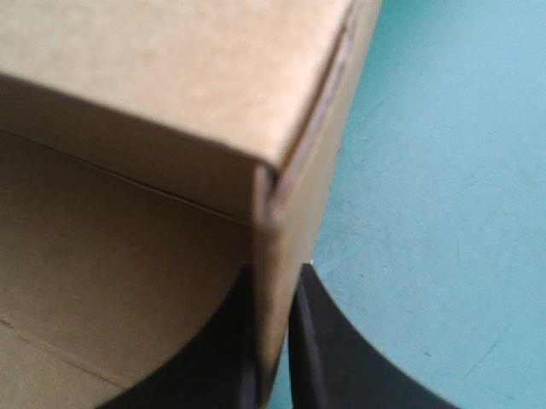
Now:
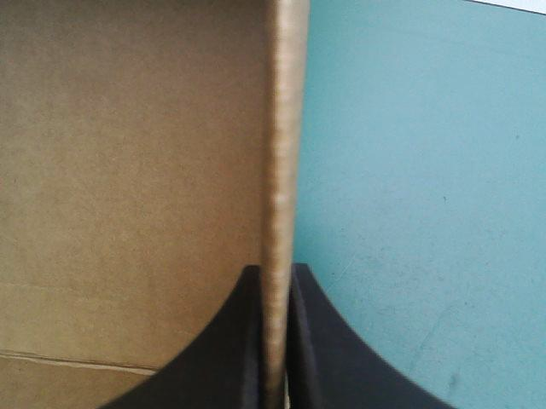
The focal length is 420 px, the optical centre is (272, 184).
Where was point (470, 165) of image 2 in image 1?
out of view
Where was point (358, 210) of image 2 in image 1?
[512, 117]
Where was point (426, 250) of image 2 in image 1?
out of view
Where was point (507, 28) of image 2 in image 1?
out of view
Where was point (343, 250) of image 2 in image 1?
[486, 152]
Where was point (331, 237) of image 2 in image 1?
[473, 134]
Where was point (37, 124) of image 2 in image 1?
out of view
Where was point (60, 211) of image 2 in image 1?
out of view
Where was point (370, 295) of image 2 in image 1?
[515, 208]
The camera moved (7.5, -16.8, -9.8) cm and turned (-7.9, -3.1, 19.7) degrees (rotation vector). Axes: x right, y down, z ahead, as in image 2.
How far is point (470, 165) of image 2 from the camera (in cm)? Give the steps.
In image 1: out of view, so can't triangulate
Estimated depth ≈ 37.6 cm
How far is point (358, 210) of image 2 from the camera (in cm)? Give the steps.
In image 1: (512, 117)
Lens distortion: small
With the camera's turn undone = (512, 117) rotated by (7.9, 3.1, -19.7) degrees = (505, -35)
Disparity in y = -35 - 210 = -245 px
Pixels from centre = -35 - 184 = -219 px
Depth = (focal length × move down - pixels from centre × move ahead) / disparity = (420 × (-16.8) - (-219) × (-9.8)) / (-245) = (-7056 - 2146.2) / (-245) = -9202.2 / (-245) = 37.6 cm
